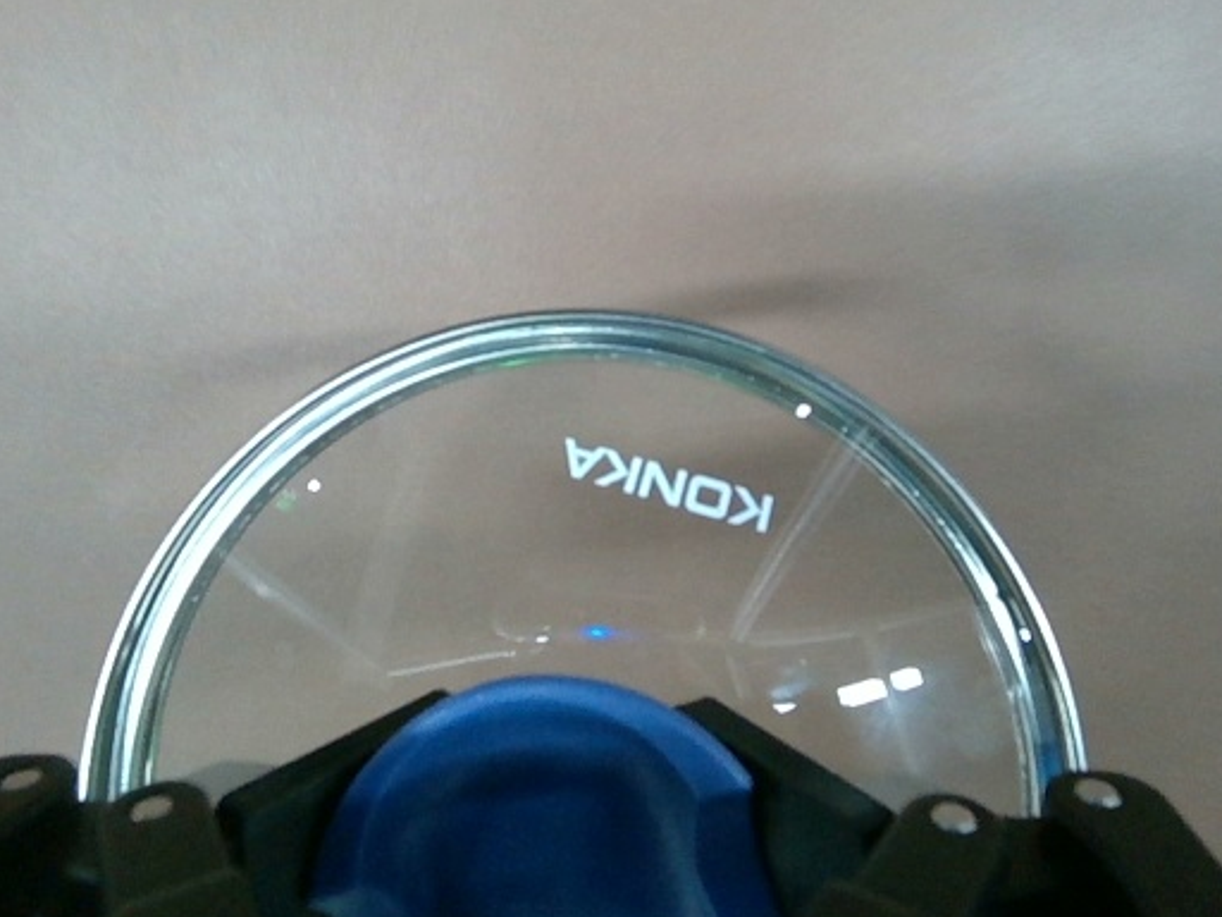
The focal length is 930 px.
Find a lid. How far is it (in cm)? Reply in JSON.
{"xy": [647, 505], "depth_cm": 29.1}
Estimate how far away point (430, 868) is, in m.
0.118
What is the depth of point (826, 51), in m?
0.276
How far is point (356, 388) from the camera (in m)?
0.175
